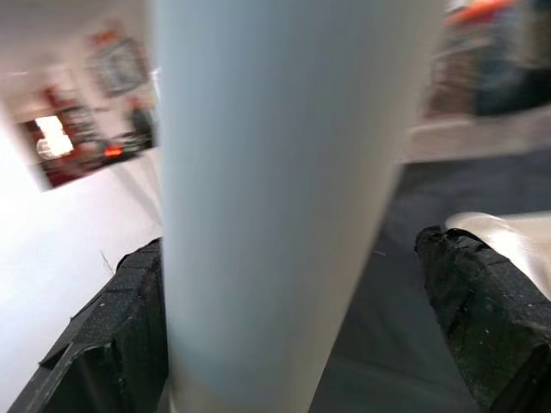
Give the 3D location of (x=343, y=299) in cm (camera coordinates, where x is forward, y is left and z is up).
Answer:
(6.8, -1.3, -2.0)

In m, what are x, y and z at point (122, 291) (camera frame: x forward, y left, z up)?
(0.068, 0.031, -0.018)

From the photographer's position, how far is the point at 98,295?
2.66 inches

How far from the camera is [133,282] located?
0.230 feet

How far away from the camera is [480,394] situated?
7.2 centimetres

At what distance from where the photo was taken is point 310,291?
0.060m

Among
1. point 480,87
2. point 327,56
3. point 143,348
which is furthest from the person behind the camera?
point 480,87

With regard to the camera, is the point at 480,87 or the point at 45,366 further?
the point at 480,87

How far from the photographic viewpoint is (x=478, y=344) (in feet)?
0.237

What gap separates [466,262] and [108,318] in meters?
0.075

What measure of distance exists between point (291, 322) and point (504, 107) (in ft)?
3.241

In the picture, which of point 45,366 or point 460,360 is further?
point 460,360

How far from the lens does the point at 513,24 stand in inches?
31.90

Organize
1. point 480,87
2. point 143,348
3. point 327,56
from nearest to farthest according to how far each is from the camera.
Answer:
point 327,56, point 143,348, point 480,87

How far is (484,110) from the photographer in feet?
2.839

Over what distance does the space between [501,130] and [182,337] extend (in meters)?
0.983

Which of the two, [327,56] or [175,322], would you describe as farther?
[175,322]

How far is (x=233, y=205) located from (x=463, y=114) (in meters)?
1.001

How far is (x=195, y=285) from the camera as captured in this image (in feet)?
0.200

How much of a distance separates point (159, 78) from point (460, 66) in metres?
0.994

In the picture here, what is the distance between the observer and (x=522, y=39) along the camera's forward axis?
811 millimetres

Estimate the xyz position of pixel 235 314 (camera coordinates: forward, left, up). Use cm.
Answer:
(5.9, 0.7, -2.0)
